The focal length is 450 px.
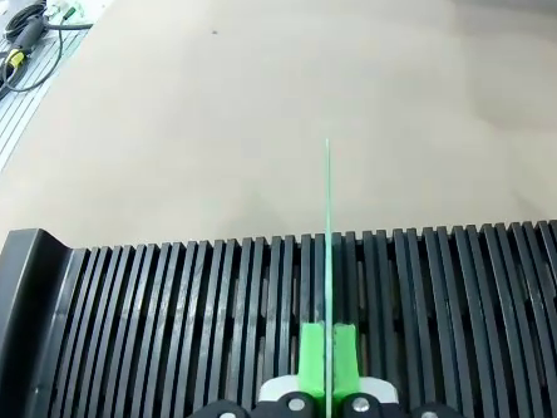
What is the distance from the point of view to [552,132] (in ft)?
0.889

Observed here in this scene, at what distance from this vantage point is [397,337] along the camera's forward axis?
0.197 metres

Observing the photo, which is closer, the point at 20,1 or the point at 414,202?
the point at 414,202

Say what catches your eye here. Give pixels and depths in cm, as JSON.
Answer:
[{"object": "rack", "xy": [146, 332], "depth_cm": 21.4}]

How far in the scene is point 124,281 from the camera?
239 millimetres

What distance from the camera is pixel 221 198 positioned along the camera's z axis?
28.6cm

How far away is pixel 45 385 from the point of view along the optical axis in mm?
206

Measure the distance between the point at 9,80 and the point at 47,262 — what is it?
71.4cm

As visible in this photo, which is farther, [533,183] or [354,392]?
[533,183]

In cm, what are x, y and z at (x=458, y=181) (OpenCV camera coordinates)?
(11.0, -1.8, 26.0)

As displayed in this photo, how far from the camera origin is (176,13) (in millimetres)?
477

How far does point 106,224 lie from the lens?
29.5 cm

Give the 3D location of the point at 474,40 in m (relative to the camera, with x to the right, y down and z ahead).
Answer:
(0.169, -0.150, 0.349)

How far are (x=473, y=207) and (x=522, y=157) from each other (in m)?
0.058

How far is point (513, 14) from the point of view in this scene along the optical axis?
1.216 ft

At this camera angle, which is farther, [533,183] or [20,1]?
[20,1]

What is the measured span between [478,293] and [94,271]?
20.9cm

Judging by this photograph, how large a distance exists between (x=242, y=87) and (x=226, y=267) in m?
0.182
